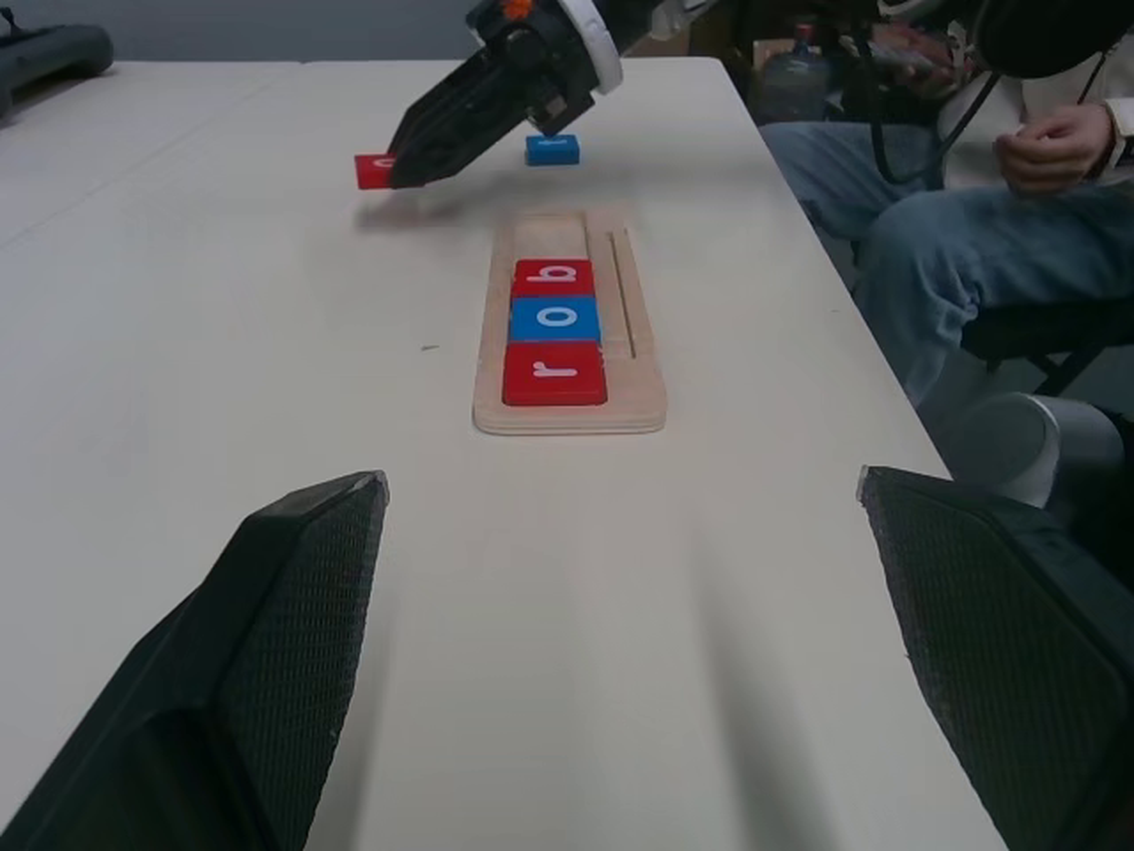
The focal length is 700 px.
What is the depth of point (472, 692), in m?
0.151
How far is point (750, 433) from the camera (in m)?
0.221
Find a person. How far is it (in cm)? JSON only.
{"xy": [994, 195], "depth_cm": 87.7}
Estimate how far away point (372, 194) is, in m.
0.378
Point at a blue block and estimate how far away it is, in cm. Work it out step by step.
Location: (550, 151)
Endpoints: (525, 150), (578, 150)
Span in pixels = 578 - 525 = 53 px
Real span ≈ 3.2 cm
Depth = focal length · real span / span in pixels = 700 · 3.2 / 53 = 42.3 cm
